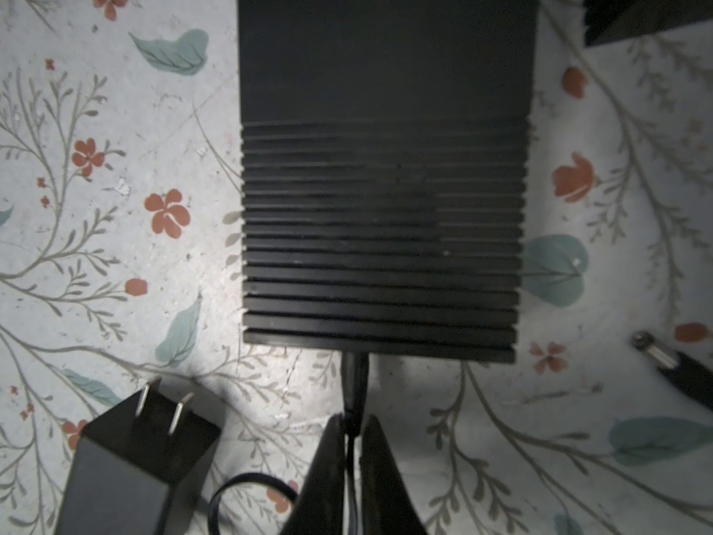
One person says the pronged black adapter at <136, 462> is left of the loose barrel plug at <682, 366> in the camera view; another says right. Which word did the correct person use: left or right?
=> Left.
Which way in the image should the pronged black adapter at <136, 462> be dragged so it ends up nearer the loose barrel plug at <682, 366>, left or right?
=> Right.
